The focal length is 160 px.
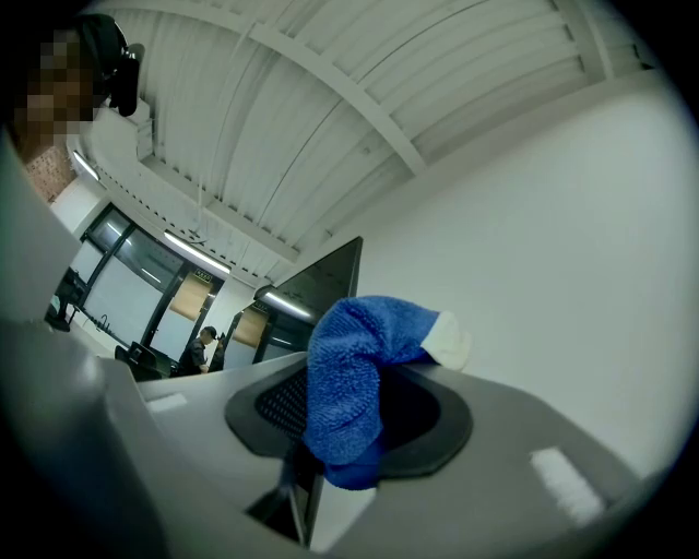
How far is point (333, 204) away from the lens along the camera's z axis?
147.8cm

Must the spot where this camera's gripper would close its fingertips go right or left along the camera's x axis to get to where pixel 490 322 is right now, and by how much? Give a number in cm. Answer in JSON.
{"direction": "right", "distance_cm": 37.8}

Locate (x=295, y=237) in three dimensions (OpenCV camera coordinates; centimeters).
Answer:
(-68.0, -46.2, 193.4)

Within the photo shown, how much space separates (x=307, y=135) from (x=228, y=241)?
2.098 m

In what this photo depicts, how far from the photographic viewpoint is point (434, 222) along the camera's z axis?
2.239ft

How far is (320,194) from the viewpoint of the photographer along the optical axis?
140.8cm

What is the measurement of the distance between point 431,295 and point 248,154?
172.2cm

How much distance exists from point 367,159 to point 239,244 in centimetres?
219.6

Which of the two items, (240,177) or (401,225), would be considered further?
(240,177)

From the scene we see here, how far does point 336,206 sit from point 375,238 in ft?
2.326

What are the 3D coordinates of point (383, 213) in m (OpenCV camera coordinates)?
(0.218, -0.414, 1.056)

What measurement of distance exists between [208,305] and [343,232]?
10.049 feet

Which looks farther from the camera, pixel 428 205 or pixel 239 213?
pixel 239 213

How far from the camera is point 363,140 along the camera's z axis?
0.972 metres

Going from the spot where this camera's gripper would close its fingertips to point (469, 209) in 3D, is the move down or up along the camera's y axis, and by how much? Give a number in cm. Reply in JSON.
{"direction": "up", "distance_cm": 32.0}

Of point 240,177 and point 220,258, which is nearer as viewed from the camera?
point 240,177

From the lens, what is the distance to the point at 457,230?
1.867ft

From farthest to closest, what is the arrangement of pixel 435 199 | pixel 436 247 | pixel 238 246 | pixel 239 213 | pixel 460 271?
1. pixel 238 246
2. pixel 239 213
3. pixel 435 199
4. pixel 436 247
5. pixel 460 271

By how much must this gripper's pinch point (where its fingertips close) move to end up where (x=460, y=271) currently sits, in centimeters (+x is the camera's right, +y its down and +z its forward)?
(37.1, -6.6, 38.8)

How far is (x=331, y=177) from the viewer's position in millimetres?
1253

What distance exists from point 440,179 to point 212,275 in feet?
12.628

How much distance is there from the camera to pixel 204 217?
1.842m

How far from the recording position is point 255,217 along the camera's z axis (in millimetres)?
1753

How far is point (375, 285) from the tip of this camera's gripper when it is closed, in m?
0.714

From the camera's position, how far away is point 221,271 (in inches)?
106.27

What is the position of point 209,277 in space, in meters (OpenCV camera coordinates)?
(-2.802, 0.051, 2.678)

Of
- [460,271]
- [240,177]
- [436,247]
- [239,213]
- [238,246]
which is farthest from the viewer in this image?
[238,246]
